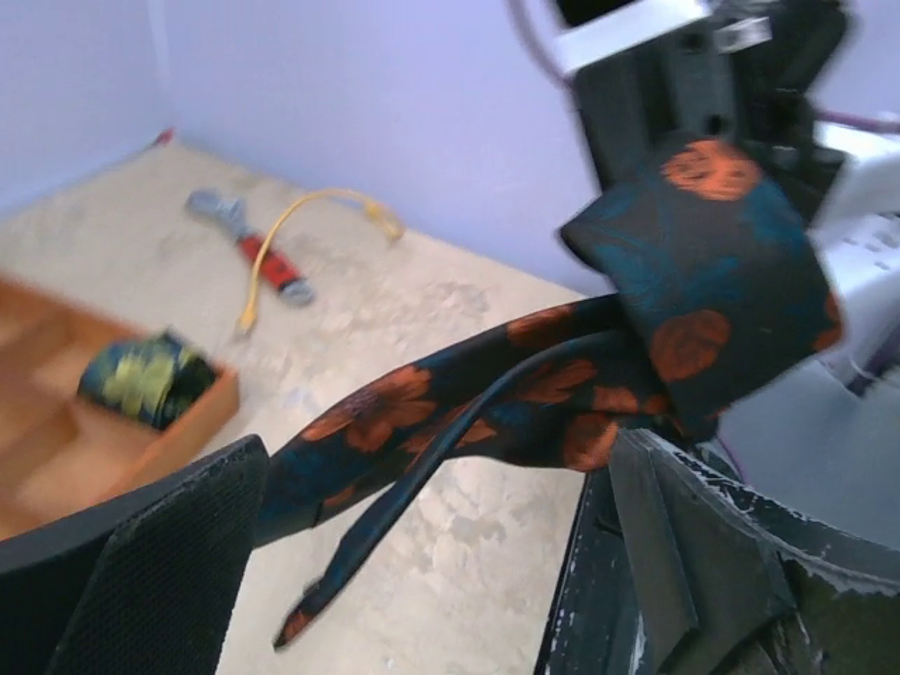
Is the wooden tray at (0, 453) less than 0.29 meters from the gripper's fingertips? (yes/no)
No.

